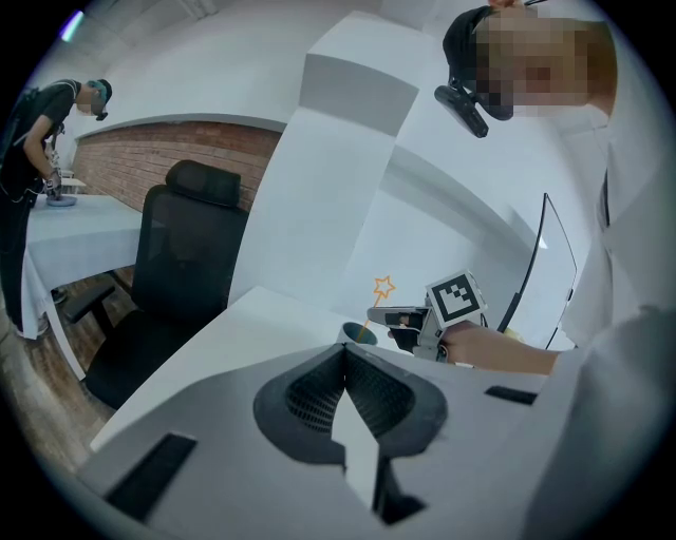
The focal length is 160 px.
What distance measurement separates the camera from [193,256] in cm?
55.6

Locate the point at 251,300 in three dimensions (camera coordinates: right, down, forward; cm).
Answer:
(-27.7, 9.6, 46.4)

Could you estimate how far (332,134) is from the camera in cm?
47.8

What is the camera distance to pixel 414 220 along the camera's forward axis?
733mm

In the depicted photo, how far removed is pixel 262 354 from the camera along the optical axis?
0.980ft

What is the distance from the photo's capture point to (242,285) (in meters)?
0.586

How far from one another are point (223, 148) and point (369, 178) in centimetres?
80.7

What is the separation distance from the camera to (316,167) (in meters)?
0.504

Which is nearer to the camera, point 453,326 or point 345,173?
point 453,326

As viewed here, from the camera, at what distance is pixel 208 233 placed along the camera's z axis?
0.575 metres

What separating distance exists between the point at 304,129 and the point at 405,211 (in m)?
0.567

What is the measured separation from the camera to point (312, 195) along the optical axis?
52.5cm

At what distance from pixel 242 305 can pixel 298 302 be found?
217mm

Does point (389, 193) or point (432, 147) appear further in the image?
point (389, 193)

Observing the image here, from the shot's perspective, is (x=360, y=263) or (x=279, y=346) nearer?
(x=279, y=346)

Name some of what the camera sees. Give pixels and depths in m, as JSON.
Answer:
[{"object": "white table", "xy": [238, 331], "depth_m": 0.321}, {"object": "cup", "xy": [354, 333], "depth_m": 0.335}]

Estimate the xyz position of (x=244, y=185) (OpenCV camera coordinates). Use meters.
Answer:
(-0.475, -0.427, 0.675)

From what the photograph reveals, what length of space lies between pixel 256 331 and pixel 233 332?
55 mm
